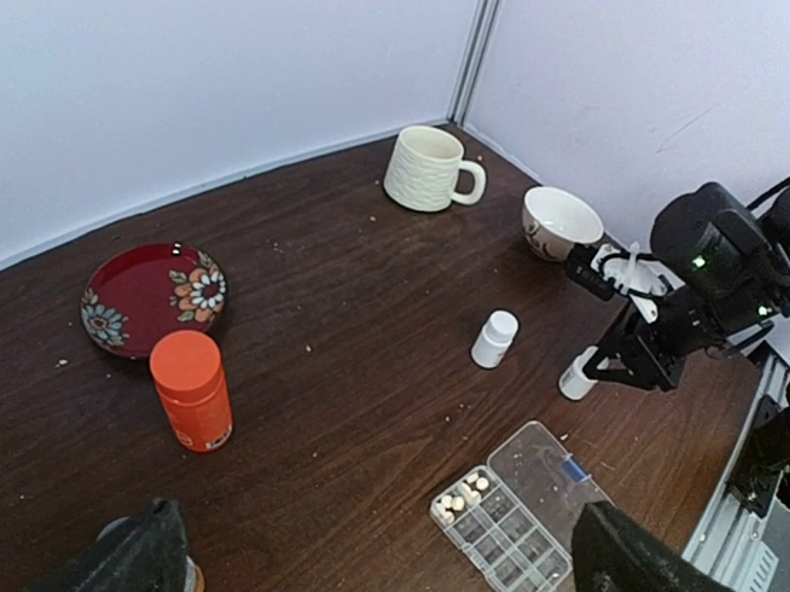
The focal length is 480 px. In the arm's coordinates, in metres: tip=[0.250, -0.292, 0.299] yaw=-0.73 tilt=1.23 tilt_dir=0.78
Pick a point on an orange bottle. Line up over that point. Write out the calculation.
Orange bottle: at (187, 369)
Going straight down, the gripper lands: below the image
Error right in the image ≈ -0.107 m
Error up in the image ≈ 0.153 m
Image right, in the arm's axes = (cos(yaw), sin(yaw)) = (cos(-0.73), sin(-0.73)) = (0.745, -0.667)
Image up, in the arm's axes = (-sin(yaw), cos(yaw)) = (0.667, 0.745)
Move = error right × image right + error up × image up = -0.107 × (0.745, -0.667) + 0.153 × (0.667, 0.745) = (0.022, 0.185) m
Target = tip + move = (0.250, -0.292) + (0.022, 0.185) = (0.272, -0.107) m
Distance to move = √(0.022² + 0.185²) = 0.186 m
Lined up to begin with (within 0.02 m)? 0.186 ≥ 0.02, so no
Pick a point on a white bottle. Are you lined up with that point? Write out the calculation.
White bottle: at (500, 329)
Going straight down, the gripper lands: below the image
Error right in the image ≈ 0.154 m
Error up in the image ≈ 0.268 m
Image right, in the arm's axes = (cos(yaw), sin(yaw)) = (cos(-0.73), sin(-0.73)) = (0.745, -0.667)
Image up, in the arm's axes = (-sin(yaw), cos(yaw)) = (0.667, 0.745)
Move = error right × image right + error up × image up = 0.154 × (0.745, -0.667) + 0.268 × (0.667, 0.745) = (0.293, 0.097) m
Target = tip + move = (0.250, -0.292) + (0.293, 0.097) = (0.543, -0.195) m
Distance to move = √(0.293² + 0.097²) = 0.309 m
Lined up (within 0.02 m)? 0.309 ≥ 0.02, so no
